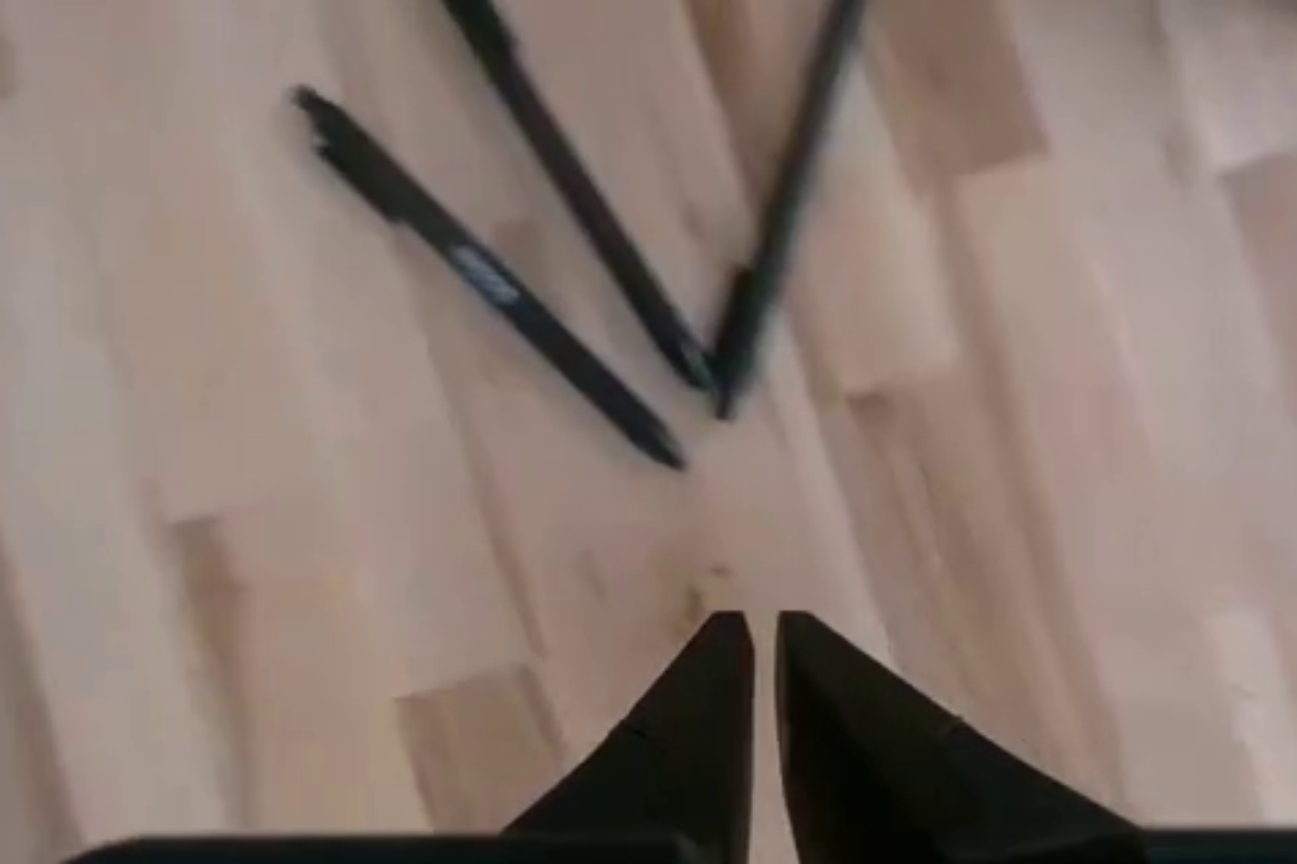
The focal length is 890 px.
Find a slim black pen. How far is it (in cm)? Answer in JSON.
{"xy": [361, 162], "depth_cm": 23.4}
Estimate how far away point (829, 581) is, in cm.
23.8
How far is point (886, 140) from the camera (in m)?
0.24
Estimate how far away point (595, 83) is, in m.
0.24
